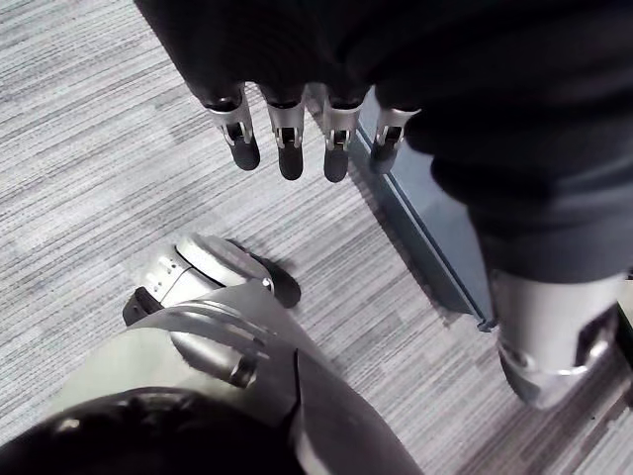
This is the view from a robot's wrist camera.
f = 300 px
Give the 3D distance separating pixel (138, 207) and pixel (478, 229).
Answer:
Around 62.7 centimeters.
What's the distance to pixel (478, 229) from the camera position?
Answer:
Around 8.4 centimeters.
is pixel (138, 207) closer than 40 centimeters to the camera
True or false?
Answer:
False.
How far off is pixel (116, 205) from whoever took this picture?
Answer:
Around 56.0 centimeters.
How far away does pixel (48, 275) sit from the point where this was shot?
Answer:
Around 52.4 centimeters.
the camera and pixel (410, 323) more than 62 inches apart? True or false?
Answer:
False.
